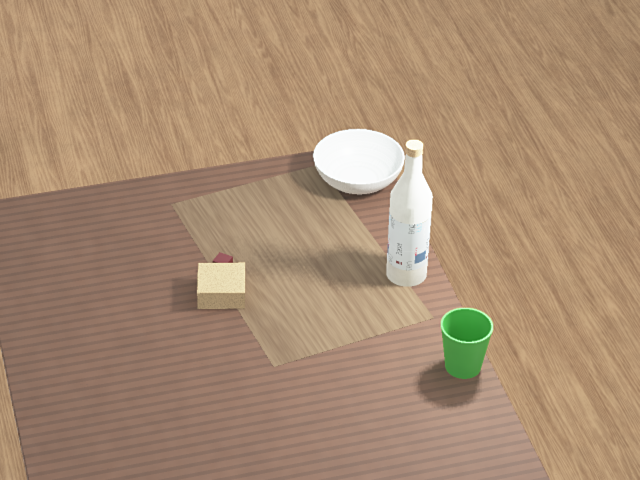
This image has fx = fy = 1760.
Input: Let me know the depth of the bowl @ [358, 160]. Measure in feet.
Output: 11.7 feet
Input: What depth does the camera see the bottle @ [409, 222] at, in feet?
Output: 10.5 feet
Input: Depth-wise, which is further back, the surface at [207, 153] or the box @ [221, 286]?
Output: The surface at [207, 153]
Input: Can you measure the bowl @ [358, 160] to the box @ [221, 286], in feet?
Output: 1.6 feet
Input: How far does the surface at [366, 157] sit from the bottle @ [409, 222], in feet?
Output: 1.3 feet
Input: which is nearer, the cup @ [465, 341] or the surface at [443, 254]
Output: The cup @ [465, 341]
